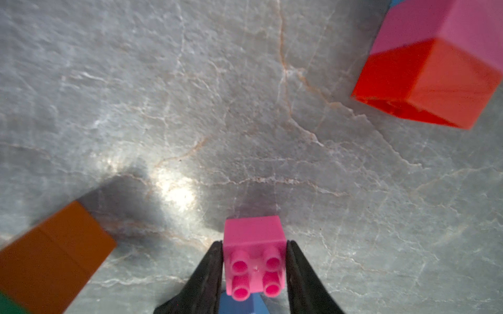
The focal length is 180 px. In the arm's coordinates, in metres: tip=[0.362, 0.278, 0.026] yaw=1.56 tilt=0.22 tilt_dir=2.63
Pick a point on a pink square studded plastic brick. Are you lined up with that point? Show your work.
Pink square studded plastic brick: pixel (254, 258)
Spot straight below the gripper: (254, 252)
Gap right in the picture ≈ 0.000 m
Gap up in the picture ≈ 0.002 m
Picture right, in the arm's axes = (cos(yaw), sin(yaw)) = (cos(1.56), sin(1.56)) = (0.011, 1.000)
Picture up, in the arm's axes = (-sin(yaw), cos(yaw)) = (-1.000, 0.011)
Move = gap right × picture right + gap up × picture up = 0.000 × (0.011, 1.000) + 0.002 × (-1.000, 0.011) = (-0.002, 0.000) m
Goal = tip + move = (0.362, 0.278) + (-0.002, 0.000) = (0.360, 0.278) m
Distance to move = √((-0.002)² + 0.000²) = 0.002 m
Lined up (within 0.02 m)? 0.002 < 0.02, so yes
